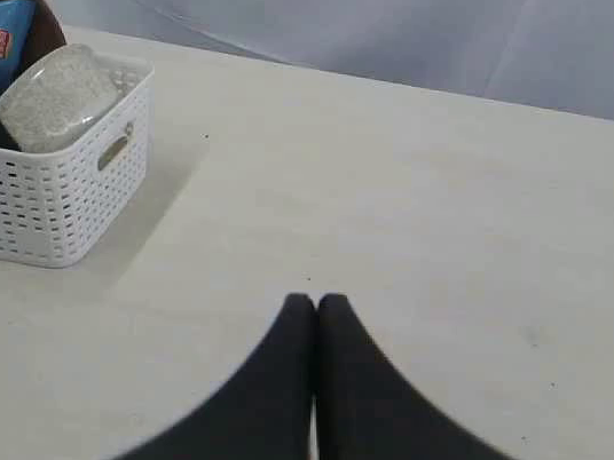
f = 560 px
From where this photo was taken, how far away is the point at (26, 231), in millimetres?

The depth at the point at (26, 231) is 350 mm.

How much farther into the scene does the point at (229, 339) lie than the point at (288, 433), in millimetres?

The depth of the point at (229, 339) exceeds that of the point at (288, 433) by 280 mm.

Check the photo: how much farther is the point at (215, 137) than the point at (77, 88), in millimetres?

The depth offset of the point at (215, 137) relative to the point at (77, 88) is 154 mm.

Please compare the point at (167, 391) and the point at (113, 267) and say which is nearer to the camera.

Comparing the point at (167, 391) and the point at (113, 267), the smaller distance from the camera belongs to the point at (167, 391).

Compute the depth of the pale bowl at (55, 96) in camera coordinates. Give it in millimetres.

The picture puts the pale bowl at (55, 96) at a depth of 344 mm.

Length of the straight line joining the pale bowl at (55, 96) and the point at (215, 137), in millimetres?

The Euclidean distance from the pale bowl at (55, 96) to the point at (215, 137) measures 180 mm.

